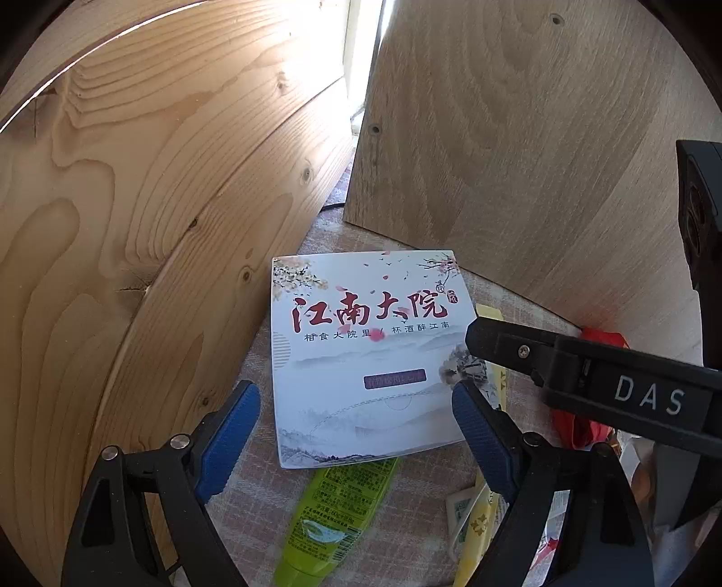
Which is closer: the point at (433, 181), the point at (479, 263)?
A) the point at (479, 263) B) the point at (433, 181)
B) the point at (433, 181)
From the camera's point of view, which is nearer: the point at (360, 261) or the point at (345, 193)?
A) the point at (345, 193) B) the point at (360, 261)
B) the point at (360, 261)
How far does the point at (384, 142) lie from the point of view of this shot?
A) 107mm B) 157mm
B) 157mm
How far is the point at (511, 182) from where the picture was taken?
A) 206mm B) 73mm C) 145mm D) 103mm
C) 145mm
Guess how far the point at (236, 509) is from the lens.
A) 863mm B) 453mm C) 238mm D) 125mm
D) 125mm
